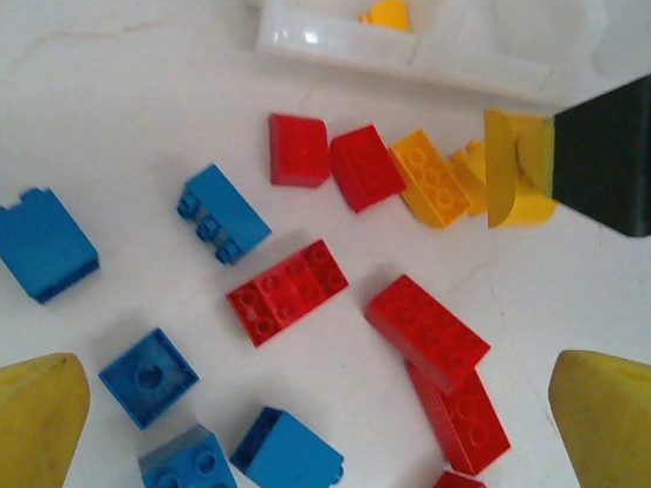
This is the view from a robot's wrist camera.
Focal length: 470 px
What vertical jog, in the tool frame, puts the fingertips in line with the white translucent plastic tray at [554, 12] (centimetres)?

Shift 5.1 centimetres up.

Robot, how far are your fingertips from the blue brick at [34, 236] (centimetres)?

About 16.2 centimetres from the blue brick at [34, 236].

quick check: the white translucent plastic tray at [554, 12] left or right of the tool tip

My answer: right.

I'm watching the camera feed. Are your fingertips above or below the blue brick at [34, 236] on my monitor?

The fingertips appear below the blue brick at [34, 236] in the photo.

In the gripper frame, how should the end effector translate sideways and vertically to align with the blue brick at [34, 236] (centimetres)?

It's 12.1 centimetres left and 2.7 centimetres down in the gripper's frame.

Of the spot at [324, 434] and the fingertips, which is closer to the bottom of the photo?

The spot at [324, 434] is closer to the bottom edge than the fingertips.

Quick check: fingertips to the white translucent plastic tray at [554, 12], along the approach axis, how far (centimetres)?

I'd say 31.7 centimetres.

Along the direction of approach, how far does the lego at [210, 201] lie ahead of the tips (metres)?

Still 0.142 metres.

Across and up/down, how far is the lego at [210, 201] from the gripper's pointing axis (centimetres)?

The sideways and vertical offset from the gripper's axis to the lego at [210, 201] is 5.3 centimetres left and 2.8 centimetres down.

